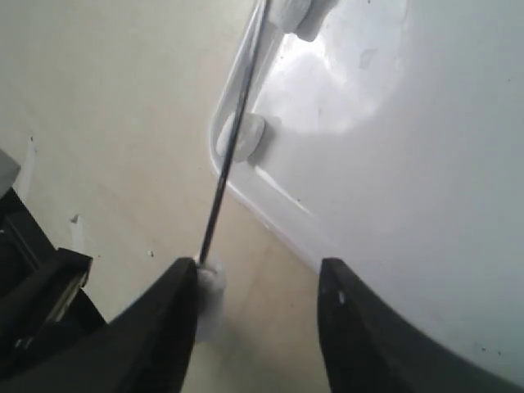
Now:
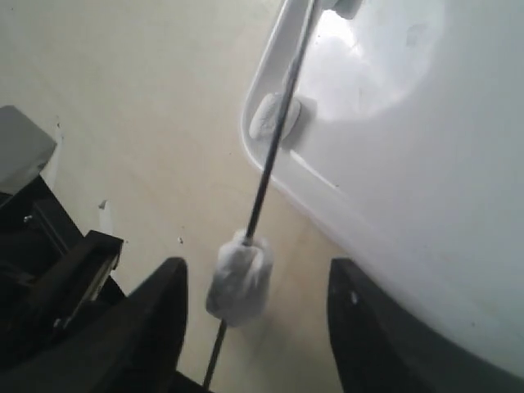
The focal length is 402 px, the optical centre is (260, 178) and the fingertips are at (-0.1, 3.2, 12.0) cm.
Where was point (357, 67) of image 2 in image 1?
[317, 87]
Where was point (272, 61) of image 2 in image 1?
[237, 81]
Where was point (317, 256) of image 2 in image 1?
[282, 271]
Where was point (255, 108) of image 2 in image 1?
[222, 125]
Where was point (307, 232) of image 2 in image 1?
[272, 247]
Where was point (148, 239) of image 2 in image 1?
[120, 253]
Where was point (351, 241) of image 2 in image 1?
[313, 255]
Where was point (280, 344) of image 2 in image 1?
[247, 357]
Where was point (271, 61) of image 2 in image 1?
[236, 81]
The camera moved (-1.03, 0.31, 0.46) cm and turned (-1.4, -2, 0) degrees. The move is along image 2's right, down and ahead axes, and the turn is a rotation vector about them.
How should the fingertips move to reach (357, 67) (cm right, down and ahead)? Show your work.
Same point in image 1: (317, 87)
Lens distortion: small
Without the rotation = (317, 87) rotated by (1.4, 2, 0) degrees = (332, 76)
Shift in x = 332 − 357 = -25 px
Pixels from centre = 332 − 260 = 72 px
Depth = (focal length × move right − pixels from centre × move ahead) / shift = (402 × (-1.03) − 72 × 0.46) / (-25) = (-414.06 − 33.12) / (-25) = -447.18 / (-25) = 17.9 cm
Right of the camera = (x − centre x) × depth / focal length = (357 − 260) × 17.9 / 402 = 4.3 cm
Down from the camera = (y − centre y) × depth / focal length = (67 − 178) × 17.9 / 402 = -4.9 cm
Offset = (right, down, depth) − fingertips = (4.3, -4.9, 17.9) − (-0.1, 3.2, 12.0) = (4.4, -8.1, 5.9) cm
Is that point where the fingertips would close? no
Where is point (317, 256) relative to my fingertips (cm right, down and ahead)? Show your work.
Same point in image 1: (282, 271)
Lens distortion: small
Without the rotation = (282, 271) rotated by (1.4, 2, 0) degrees = (296, 261)
Shift in x = 296 − 317 = -21 px
Pixels from centre = 296 − 260 = 36 px
Depth = (focal length × move right − pixels from centre × move ahead) / shift = (402 × (-1.03) − 36 × 0.46) / (-21) = (-414.06 − 16.56) / (-21) = -430.62 / (-21) = 20.5 cm
Right of the camera = (x − centre x) × depth / focal length = (317 − 260) × 20.5 / 402 = 2.9 cm
Down from the camera = (y − centre y) × depth / focal length = (256 − 178) × 20.5 / 402 = 4.0 cm
Offset = (right, down, depth) − fingertips = (2.9, 4.0, 20.5) − (-0.1, 3.2, 12.0) = (3.0, 0.8, 8.5) cm
Is that point where the fingertips would close? no
